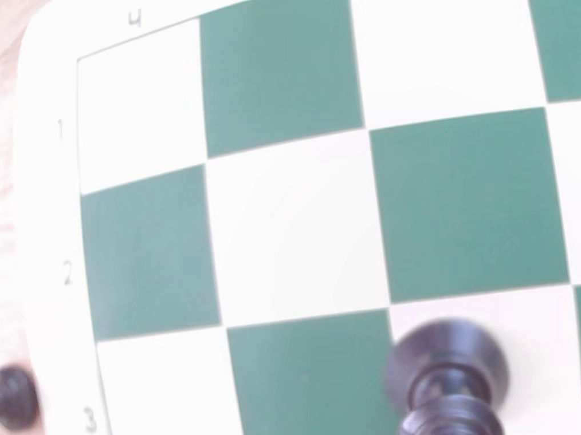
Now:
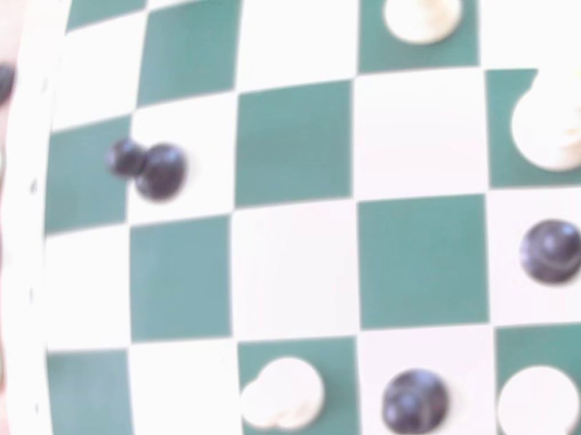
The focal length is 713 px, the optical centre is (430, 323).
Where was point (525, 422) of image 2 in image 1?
out of view
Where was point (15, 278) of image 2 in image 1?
out of view
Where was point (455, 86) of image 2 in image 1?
out of view
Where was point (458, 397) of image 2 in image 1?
out of view
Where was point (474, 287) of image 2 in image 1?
out of view
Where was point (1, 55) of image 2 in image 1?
[1, 339]
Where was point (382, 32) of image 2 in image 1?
out of view
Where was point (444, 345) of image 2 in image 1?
out of view
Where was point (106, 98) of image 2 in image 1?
out of view
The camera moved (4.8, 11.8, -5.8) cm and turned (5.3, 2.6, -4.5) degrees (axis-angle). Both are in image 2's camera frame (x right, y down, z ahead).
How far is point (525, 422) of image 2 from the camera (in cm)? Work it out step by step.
In image 1: out of view, so can't triangulate
Estimated depth ≈ 18.6 cm
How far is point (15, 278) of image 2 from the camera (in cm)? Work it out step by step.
In image 1: out of view, so can't triangulate
Estimated depth ≈ 21.0 cm
